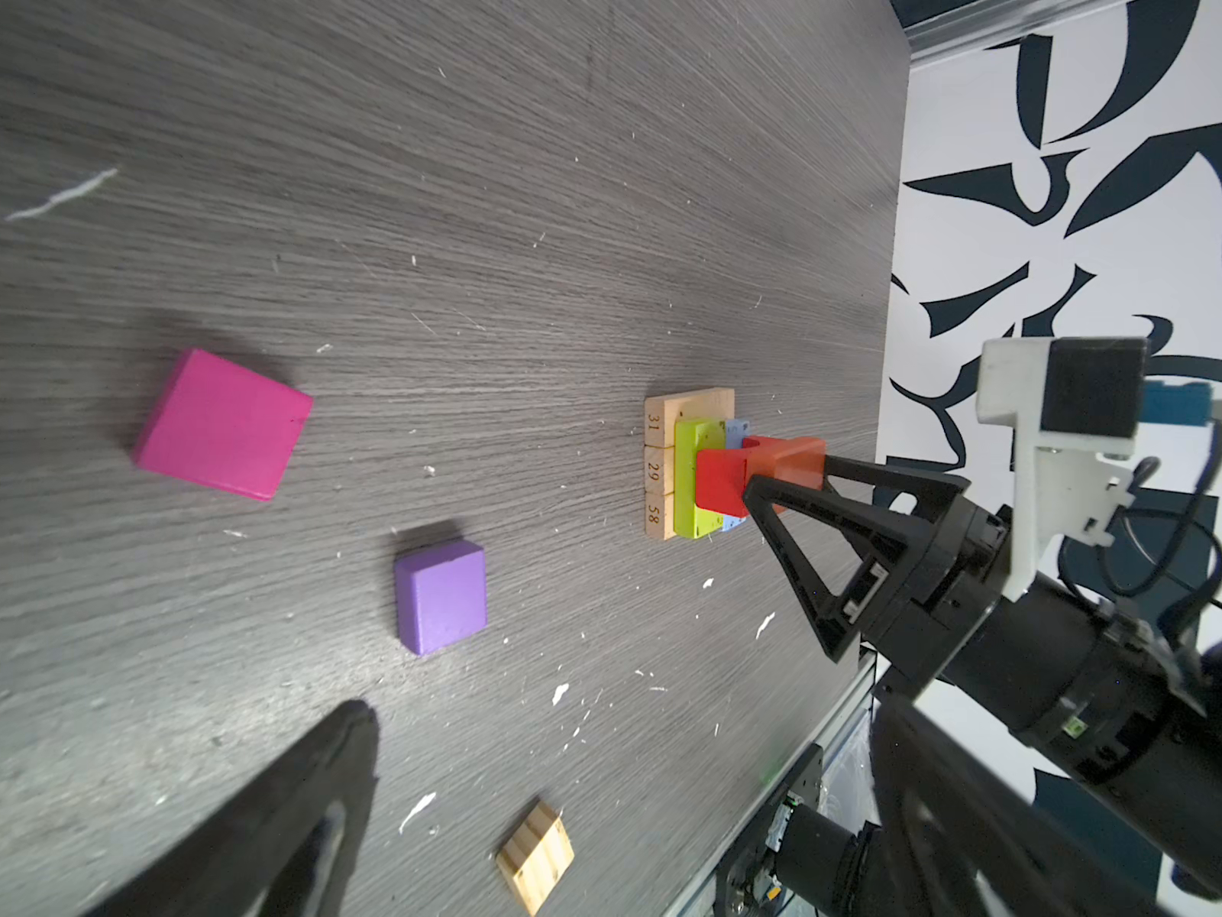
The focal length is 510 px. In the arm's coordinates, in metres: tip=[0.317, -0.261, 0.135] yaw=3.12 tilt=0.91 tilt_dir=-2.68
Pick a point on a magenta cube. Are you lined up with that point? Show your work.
Magenta cube: at (220, 434)
Spot straight below the gripper: (346, 577)
Offset right in the picture ≈ -0.035 m
Offset up in the picture ≈ 0.048 m
Picture right, in the arm's axes = (cos(yaw), sin(yaw)) = (cos(3.12), sin(3.12)) = (-1.000, 0.022)
Picture up, in the arm's axes = (-sin(yaw), cos(yaw)) = (-0.022, -1.000)
Move = offset right · picture right + offset up · picture up = -0.035 · (-1.000, 0.022) + 0.048 · (-0.022, -1.000) = (0.034, -0.049) m
Target = tip + move = (0.317, -0.261) + (0.034, -0.049) = (0.351, -0.310) m
Length of the move = √(0.034² + (-0.049)²) = 0.060 m
Lined up (within 0.02 m)? 0.060 ≥ 0.02, so no
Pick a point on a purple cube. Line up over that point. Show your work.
Purple cube: at (439, 575)
Spot straight below the gripper: (346, 577)
Offset right in the picture ≈ 0.025 m
Offset up in the picture ≈ -0.002 m
Picture right, in the arm's axes = (cos(yaw), sin(yaw)) = (cos(3.12), sin(3.12)) = (-1.000, 0.022)
Picture up, in the arm's axes = (-sin(yaw), cos(yaw)) = (-0.022, -1.000)
Move = offset right · picture right + offset up · picture up = 0.025 · (-1.000, 0.022) + (-0.002) · (-0.022, -1.000) = (-0.025, 0.003) m
Target = tip + move = (0.317, -0.261) + (-0.025, 0.003) = (0.292, -0.258) m
Length of the move = √((-0.025)² + 0.003²) = 0.025 m
Lined up before moving (within 0.02 m)? 0.025 ≥ 0.02, so no
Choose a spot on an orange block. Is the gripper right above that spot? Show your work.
Orange block: at (790, 460)
Spot straight below the gripper: (346, 577)
Offset right in the picture ≈ 0.178 m
Offset up in the picture ≈ 0.026 m
Picture right, in the arm's axes = (cos(yaw), sin(yaw)) = (cos(3.12), sin(3.12)) = (-1.000, 0.022)
Picture up, in the arm's axes = (-sin(yaw), cos(yaw)) = (-0.022, -1.000)
Move = offset right · picture right + offset up · picture up = 0.178 · (-1.000, 0.022) + 0.026 · (-0.022, -1.000) = (-0.179, -0.022) m
Target = tip + move = (0.317, -0.261) + (-0.179, -0.022) = (0.138, -0.283) m
Length of the move = √((-0.179)² + (-0.022)²) = 0.180 m
Lined up (within 0.02 m)? 0.180 ≥ 0.02, so no
